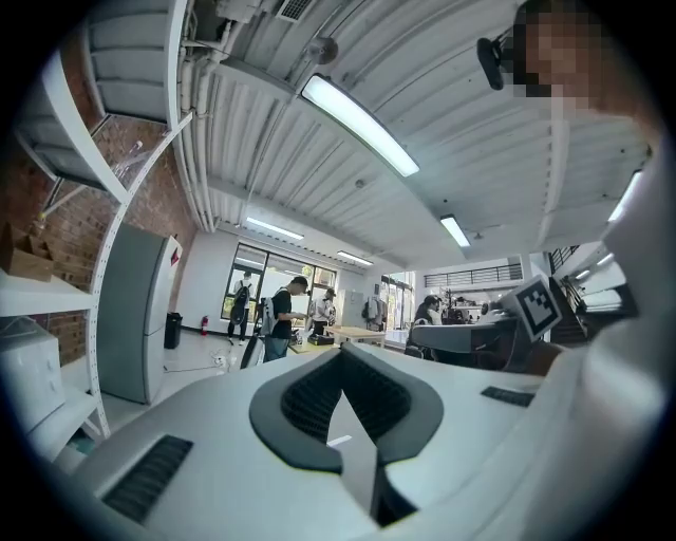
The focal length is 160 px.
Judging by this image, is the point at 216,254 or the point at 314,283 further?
the point at 314,283

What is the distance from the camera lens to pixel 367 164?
172.2cm

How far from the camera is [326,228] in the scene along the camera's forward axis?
3.267m

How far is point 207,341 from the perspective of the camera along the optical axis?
8.434 feet

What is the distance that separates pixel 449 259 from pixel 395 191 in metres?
2.951

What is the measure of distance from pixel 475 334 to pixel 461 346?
0.020 meters

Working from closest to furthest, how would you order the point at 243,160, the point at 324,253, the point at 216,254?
the point at 243,160, the point at 216,254, the point at 324,253

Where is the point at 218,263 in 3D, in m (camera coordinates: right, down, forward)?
(-3.027, -0.102, 3.462)

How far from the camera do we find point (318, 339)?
5.574 feet

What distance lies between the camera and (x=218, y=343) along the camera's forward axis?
8.693 ft

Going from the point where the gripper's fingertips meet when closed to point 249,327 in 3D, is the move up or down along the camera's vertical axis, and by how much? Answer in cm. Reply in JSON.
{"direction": "down", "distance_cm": 151.7}

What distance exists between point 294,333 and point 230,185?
249.3 centimetres

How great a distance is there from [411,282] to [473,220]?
3.304 metres

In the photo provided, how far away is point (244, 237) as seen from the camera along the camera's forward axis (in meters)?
3.970

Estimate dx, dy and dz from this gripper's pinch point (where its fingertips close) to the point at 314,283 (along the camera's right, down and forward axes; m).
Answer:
(-0.781, 0.455, 4.888)

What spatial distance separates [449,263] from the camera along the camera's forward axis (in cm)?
386.8

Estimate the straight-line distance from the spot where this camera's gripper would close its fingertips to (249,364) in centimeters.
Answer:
163.8

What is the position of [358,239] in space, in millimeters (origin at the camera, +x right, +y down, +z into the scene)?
(481, -687, 3800)

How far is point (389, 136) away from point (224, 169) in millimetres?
2318

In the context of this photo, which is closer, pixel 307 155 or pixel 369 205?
pixel 307 155

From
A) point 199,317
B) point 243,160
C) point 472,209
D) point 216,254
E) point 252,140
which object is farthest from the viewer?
point 216,254

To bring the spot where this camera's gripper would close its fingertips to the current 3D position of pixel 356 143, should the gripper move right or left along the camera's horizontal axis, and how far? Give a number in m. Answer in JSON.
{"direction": "right", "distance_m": 0.155}

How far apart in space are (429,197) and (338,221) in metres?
1.720

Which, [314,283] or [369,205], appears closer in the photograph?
[369,205]

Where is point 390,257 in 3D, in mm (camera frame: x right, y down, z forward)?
(1475, -298, 4433)

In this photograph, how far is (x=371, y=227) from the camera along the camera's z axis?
3.193 metres

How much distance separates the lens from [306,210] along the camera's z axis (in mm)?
2868
